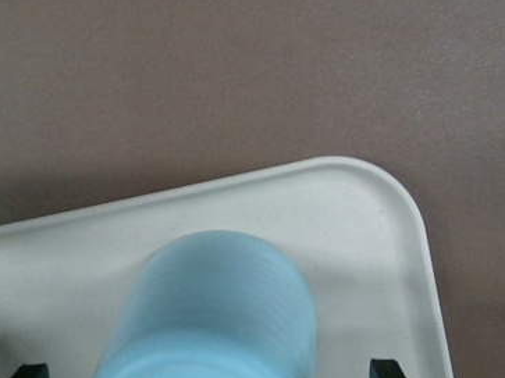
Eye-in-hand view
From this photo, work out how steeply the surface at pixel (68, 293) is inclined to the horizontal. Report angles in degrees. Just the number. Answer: 0
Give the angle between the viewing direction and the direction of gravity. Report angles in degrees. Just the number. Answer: 6
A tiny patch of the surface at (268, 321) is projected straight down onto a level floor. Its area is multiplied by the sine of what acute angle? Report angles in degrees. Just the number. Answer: 5
